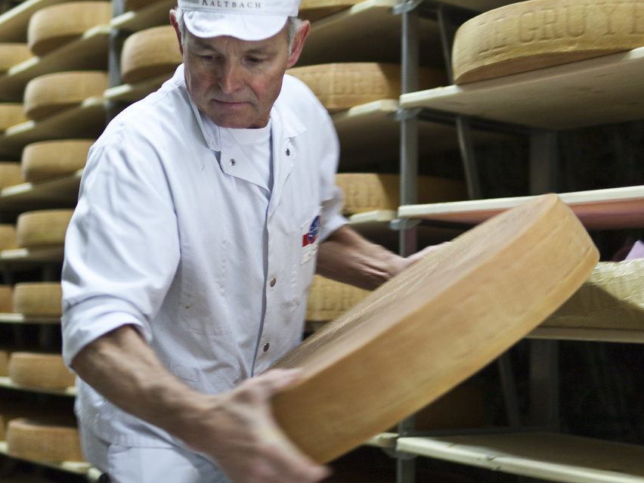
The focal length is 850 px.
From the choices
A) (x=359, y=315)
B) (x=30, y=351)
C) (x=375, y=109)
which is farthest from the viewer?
(x=30, y=351)

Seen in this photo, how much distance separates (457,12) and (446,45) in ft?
0.47

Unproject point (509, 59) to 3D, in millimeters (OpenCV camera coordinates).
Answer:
(378, -368, 1706)

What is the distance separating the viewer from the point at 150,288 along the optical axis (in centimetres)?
118

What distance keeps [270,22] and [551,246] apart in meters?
0.54

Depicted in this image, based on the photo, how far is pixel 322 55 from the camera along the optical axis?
8.84 feet

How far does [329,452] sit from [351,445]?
2 cm

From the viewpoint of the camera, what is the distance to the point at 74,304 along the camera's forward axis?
1.13 m

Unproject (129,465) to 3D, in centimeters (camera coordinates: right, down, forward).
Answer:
(-30, 35, 133)

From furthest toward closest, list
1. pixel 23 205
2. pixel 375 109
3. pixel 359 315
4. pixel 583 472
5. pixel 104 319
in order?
1. pixel 23 205
2. pixel 375 109
3. pixel 583 472
4. pixel 359 315
5. pixel 104 319

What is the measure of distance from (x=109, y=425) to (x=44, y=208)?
3.23 metres

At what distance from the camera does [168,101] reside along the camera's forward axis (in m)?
1.38

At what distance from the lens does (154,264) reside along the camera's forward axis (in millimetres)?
1201

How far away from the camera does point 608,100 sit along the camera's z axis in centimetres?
197

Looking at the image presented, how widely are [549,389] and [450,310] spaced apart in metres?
1.51

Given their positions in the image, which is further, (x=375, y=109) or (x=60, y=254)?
(x=60, y=254)

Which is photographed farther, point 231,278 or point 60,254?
point 60,254

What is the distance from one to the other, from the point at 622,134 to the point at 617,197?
30.4 inches

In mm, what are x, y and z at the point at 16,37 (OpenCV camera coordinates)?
(-1551, -1035, 4260)

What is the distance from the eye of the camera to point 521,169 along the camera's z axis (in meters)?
2.57

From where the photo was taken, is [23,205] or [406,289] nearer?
[406,289]

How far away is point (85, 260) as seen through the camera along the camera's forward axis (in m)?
1.18

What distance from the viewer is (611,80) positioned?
1763 millimetres
